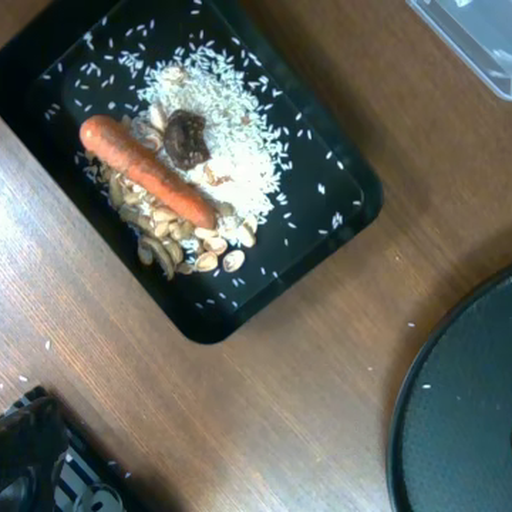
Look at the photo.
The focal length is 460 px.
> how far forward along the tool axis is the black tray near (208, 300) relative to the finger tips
10.2 in
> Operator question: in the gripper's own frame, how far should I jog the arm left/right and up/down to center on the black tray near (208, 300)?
left by 2.8 in, then down by 5.1 in
